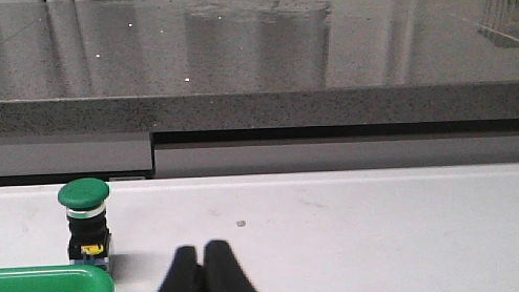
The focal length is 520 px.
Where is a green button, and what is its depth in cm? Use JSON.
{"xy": [80, 194], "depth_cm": 38.0}
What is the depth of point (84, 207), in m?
0.375
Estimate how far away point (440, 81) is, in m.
0.522
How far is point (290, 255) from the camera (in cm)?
43.1
